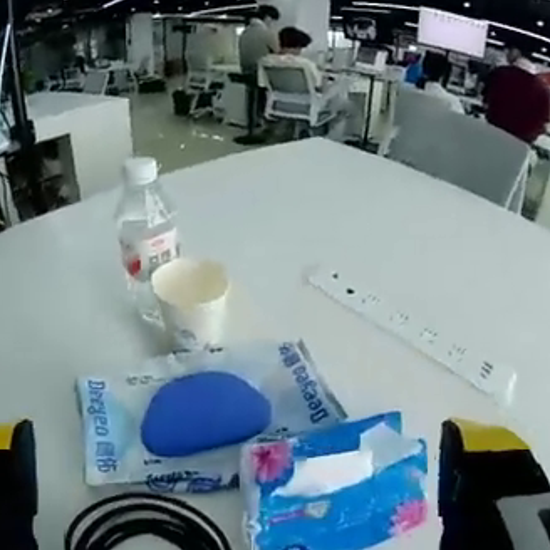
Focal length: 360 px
Question: Taking the tissue pack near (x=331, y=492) as the reference, is the paper cup farther or closer from the camera's point of view?
Answer: Farther.

Question: To place the tissue pack at the bottle, would a person move it down or up in the picture?
Answer: Up.

Question: Is the paper cup wider than what fits between fingers that open to 9 cm? Write 1 for yes and 0 for no.
Answer: 0

Question: Vertically in the image, from the paper cup to the tissue pack: up or down?
Answer: Down.

